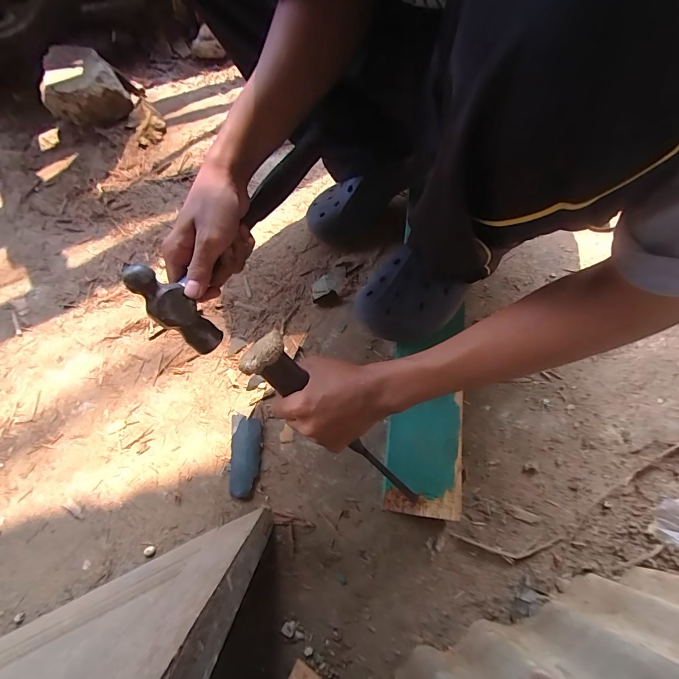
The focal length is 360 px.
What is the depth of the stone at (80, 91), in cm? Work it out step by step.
Edges: (40, 94), (130, 94)
Actual size ≈ 17.6 cm
Apparent size = 130 - 40 = 90 px
Distance = focal length × actual size / apparent size = 360 × 17.6 / 90 = 70.4 cm
